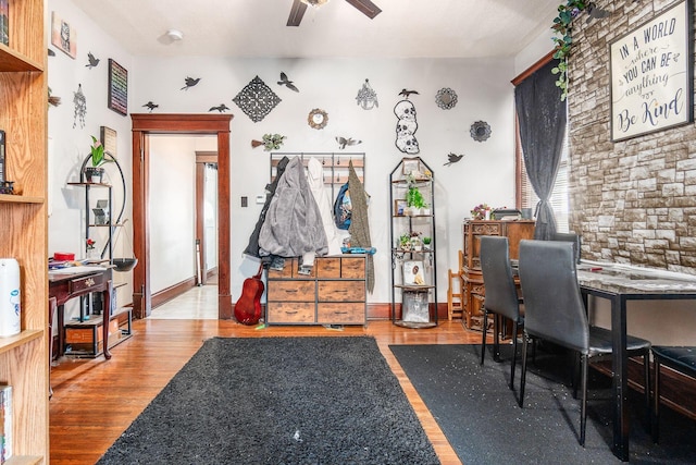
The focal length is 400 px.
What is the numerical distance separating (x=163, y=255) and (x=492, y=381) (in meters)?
4.19

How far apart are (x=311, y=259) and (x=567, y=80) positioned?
2656mm

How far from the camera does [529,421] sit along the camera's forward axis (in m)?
2.01

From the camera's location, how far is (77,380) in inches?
100

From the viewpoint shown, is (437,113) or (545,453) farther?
(437,113)

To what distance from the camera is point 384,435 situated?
186 centimetres

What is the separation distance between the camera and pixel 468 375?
8.63ft

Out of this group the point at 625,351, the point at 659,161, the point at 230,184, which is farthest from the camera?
the point at 230,184

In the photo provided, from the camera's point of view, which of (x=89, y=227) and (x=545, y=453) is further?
(x=89, y=227)

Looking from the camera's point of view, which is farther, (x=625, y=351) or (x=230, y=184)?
(x=230, y=184)

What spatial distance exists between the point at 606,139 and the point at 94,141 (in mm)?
3908

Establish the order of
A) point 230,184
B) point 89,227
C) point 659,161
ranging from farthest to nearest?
point 230,184
point 89,227
point 659,161

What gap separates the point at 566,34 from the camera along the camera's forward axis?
10.6 feet

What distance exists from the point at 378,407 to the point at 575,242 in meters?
1.85

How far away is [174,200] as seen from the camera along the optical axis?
216 inches

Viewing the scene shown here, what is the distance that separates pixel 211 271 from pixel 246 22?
15.9ft

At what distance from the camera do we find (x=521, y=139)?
392 cm

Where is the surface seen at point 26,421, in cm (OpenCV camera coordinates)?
(-93, 55, 115)

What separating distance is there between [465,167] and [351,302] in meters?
1.88

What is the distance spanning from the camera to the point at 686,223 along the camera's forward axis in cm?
218

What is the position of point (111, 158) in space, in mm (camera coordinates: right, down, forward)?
(-2164, -677, 3648)

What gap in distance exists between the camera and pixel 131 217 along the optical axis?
414 centimetres

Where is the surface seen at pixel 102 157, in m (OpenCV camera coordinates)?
(-1.98, -0.60, 3.21)
